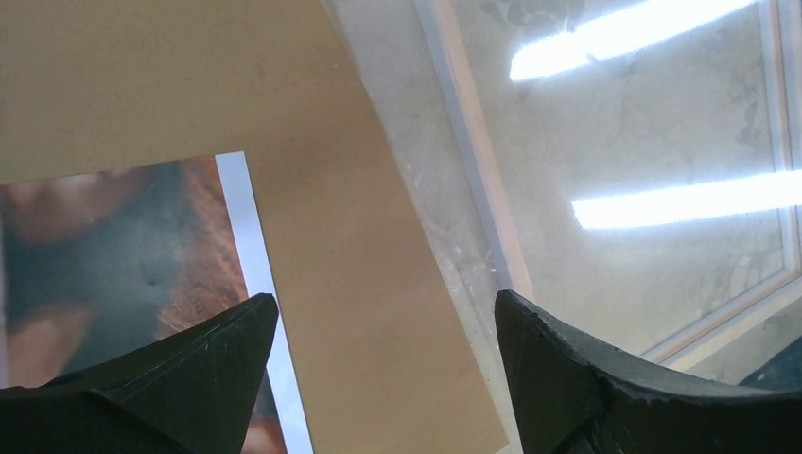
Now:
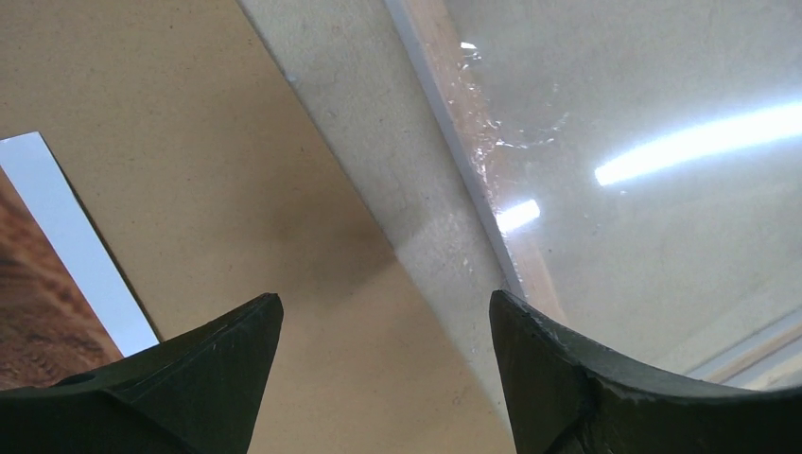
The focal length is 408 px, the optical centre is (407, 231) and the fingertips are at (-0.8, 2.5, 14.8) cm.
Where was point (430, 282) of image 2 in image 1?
[453, 279]
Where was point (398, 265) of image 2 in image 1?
[434, 264]
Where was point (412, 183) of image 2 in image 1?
[448, 212]
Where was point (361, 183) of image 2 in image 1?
[418, 207]
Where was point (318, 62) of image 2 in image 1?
[404, 133]
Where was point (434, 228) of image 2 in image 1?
[458, 242]
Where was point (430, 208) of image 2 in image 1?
[457, 229]
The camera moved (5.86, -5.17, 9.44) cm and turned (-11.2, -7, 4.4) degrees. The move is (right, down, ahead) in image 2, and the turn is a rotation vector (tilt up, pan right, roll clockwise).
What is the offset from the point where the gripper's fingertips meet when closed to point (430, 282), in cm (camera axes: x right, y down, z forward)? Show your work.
In image 1: (453, 279)
Lens distortion: small
Without the rotation = (453, 279) rotated by (11.2, 7, -4.4) degrees = (505, 193)
Shift in y = 193 - 282 = -89 px
Pixels from centre = 193 - 231 = -38 px
Depth = (focal length * move down - pixels from centre * move ahead) / shift = (408 * (-5.17) - (-38) * 9.44) / (-89) = (-2109.36 - (-358.72)) / (-89) = -1750.64 / (-89) = 19.7 cm
Right of the camera = (x - centre x) * depth / focal length = (430 - 407) * 19.7 / 408 = 1.1 cm
Down from the camera = (y - centre y) * depth / focal length = (282 - 231) * 19.7 / 408 = 2.5 cm
Offset = (right, down, depth) - fingertips = (1.1, 2.5, 19.7) - (-0.8, 2.5, 14.8) = (1.9, 0.0, 4.9) cm
Would the fingertips close on that exact spot? no
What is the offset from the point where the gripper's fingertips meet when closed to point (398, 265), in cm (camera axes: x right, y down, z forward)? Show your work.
In image 1: (434, 264)
Lens distortion: small
Without the rotation = (434, 264) rotated by (11.2, 7, -4.4) degrees = (484, 180)
Shift in x = 484 - 398 = 86 px
Pixels from centre = 484 - 407 = 77 px
Depth = (focal length * move right - pixels from centre * move ahead) / shift = (408 * 5.86 - 77 * 9.44) / 86 = (2390.88 - 726.88) / 86 = 1664 / 86 = 19.3 cm
Right of the camera = (x - centre x) * depth / focal length = (398 - 407) * 19.3 / 408 = -0.4 cm
Down from the camera = (y - centre y) * depth / focal length = (265 - 231) * 19.3 / 408 = 1.6 cm
Offset = (right, down, depth) - fingertips = (-0.4, 1.6, 19.3) - (-0.8, 2.5, 14.8) = (0.4, -0.9, 4.5) cm
Would the fingertips close on that exact spot? no
